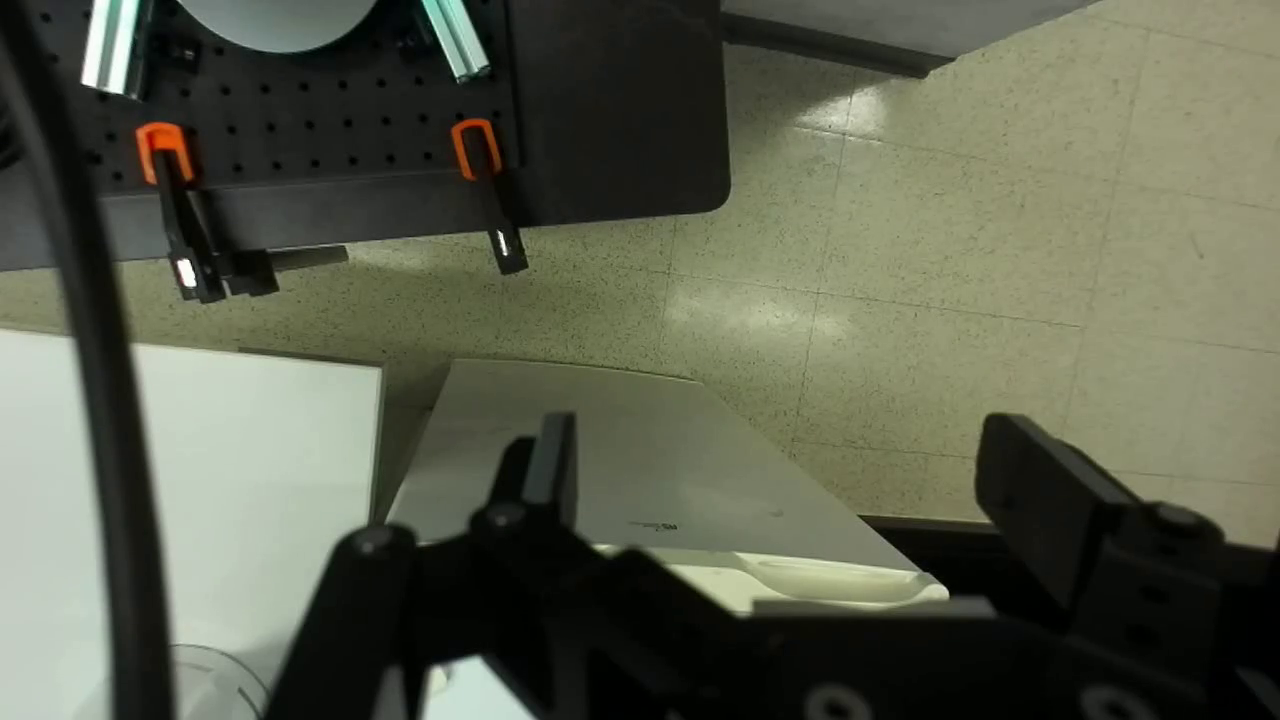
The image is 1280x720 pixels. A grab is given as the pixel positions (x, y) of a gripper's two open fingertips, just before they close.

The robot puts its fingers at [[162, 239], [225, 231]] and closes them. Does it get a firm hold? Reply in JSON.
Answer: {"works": true}

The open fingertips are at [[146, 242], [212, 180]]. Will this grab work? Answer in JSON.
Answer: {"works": true}

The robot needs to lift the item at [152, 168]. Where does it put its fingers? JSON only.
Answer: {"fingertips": [[156, 220], [212, 208]]}

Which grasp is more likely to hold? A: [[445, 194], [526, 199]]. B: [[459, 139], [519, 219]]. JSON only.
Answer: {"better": "A", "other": "too_narrow"}

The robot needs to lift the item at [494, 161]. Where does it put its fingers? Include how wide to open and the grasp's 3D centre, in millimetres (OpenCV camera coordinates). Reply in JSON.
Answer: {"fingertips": [[465, 206], [513, 194]], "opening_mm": 35, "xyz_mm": [-109, -117, 529]}

